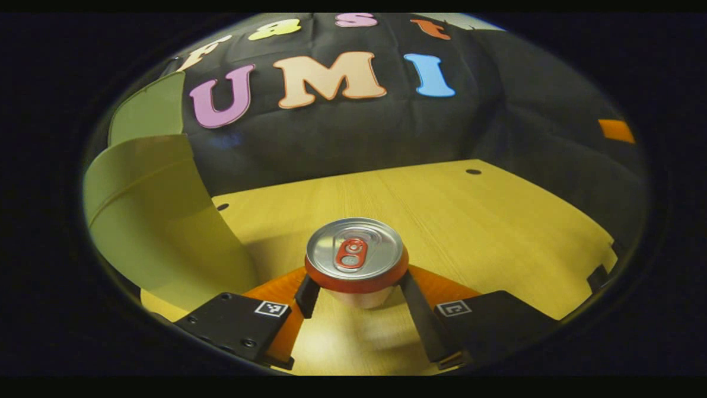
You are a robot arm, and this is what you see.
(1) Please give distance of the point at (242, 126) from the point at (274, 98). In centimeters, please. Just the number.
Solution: 16.2
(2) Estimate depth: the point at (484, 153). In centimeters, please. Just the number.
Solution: 59.7
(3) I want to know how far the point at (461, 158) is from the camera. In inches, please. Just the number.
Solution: 26.9
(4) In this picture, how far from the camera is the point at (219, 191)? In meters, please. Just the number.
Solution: 0.681
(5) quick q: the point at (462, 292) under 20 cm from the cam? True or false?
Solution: True.
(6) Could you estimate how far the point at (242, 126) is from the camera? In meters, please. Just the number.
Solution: 0.532
